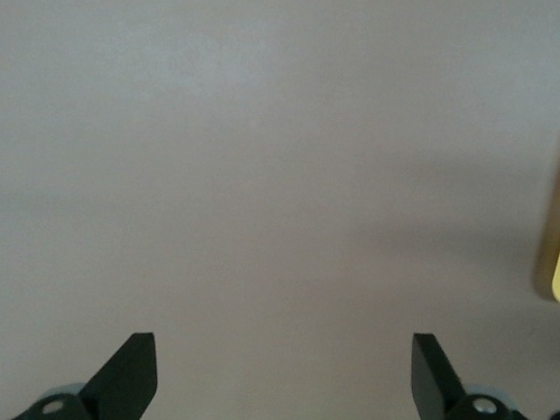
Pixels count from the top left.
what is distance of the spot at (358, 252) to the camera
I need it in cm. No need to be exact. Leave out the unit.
60
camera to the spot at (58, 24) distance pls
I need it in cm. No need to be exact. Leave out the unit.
59
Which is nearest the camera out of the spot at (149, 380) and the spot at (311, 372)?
spot at (149, 380)
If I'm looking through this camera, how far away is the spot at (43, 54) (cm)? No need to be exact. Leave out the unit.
60
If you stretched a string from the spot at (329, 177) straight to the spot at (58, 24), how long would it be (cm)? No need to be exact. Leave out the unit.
41
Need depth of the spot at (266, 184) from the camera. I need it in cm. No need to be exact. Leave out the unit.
60
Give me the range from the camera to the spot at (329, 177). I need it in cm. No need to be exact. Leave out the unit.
58
